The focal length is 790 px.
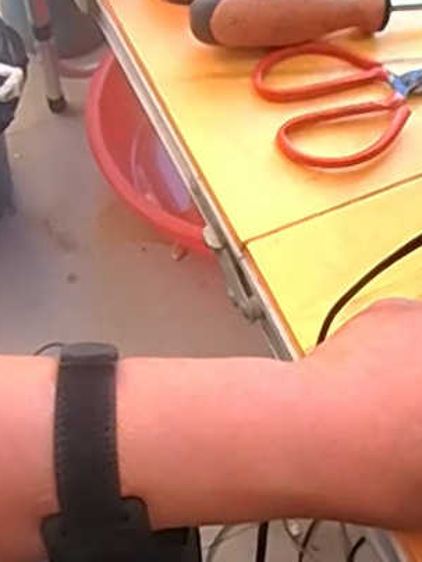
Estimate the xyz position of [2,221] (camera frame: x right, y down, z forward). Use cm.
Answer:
(-27.1, -7.6, 101.8)

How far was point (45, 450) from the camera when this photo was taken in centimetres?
26.0

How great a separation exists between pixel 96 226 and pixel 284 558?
47.8 centimetres

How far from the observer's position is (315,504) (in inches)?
10.91

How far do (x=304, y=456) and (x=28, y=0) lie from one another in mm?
775

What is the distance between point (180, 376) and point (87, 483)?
51 millimetres

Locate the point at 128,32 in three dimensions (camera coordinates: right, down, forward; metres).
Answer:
(-0.047, -0.142, 0.452)

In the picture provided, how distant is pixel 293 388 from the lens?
290mm

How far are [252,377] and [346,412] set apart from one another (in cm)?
3.6

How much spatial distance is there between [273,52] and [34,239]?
63.7 cm

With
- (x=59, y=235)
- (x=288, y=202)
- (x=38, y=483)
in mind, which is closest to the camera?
(x=38, y=483)

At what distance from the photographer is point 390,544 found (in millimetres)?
342

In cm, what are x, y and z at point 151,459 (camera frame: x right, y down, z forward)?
(-2.0, 6.1, 26.4)

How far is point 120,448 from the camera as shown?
263 mm

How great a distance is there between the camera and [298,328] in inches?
14.73

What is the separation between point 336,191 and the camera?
1.323 feet

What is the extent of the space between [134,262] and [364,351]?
0.705m

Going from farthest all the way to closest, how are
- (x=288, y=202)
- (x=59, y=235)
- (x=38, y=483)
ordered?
(x=59, y=235) → (x=288, y=202) → (x=38, y=483)

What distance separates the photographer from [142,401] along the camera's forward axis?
0.274 m

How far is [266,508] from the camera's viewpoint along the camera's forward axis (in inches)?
10.87

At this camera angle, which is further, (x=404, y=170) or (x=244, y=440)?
(x=404, y=170)

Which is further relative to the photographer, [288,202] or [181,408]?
[288,202]
